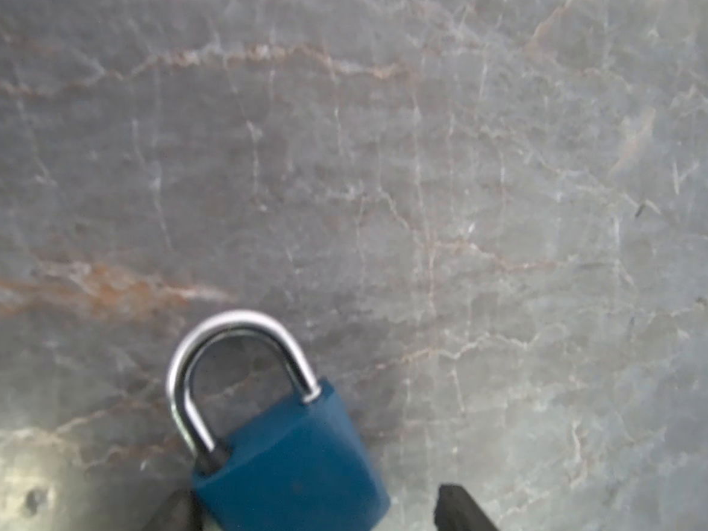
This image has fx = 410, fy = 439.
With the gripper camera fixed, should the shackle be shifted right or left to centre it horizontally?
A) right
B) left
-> A) right
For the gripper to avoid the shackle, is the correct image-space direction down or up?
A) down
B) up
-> A) down
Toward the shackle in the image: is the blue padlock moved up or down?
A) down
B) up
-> B) up
